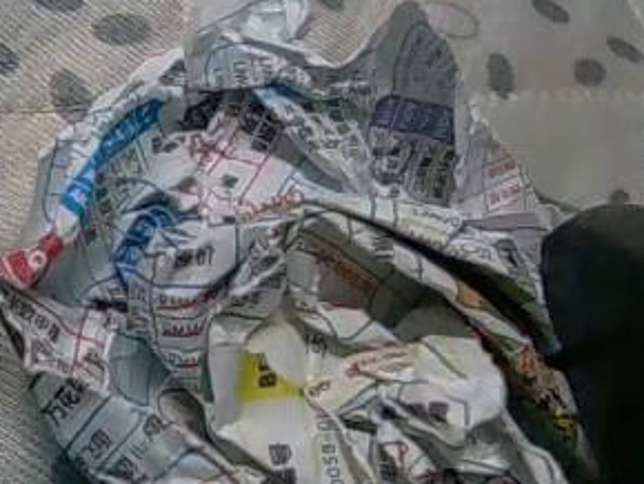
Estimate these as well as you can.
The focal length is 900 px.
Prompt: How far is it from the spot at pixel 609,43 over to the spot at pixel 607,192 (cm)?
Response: 3.3 centimeters.

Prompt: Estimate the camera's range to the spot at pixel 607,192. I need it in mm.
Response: 134 millimeters.

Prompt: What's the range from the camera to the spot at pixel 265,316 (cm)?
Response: 9.0 centimeters.

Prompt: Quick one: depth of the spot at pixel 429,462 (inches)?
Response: 3.3 inches.

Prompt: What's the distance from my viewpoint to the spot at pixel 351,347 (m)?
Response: 0.093 meters.

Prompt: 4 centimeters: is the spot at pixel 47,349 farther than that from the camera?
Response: Yes.

